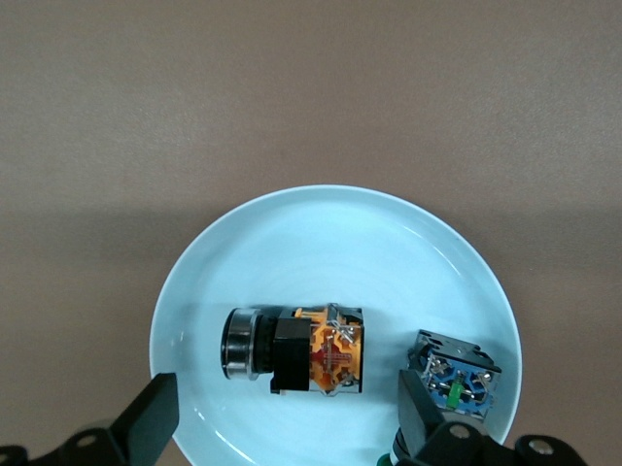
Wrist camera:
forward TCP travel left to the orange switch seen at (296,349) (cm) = 1
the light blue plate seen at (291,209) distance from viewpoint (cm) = 19
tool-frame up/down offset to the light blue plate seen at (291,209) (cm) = up: 7
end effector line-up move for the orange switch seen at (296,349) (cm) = right: 0; up: 1
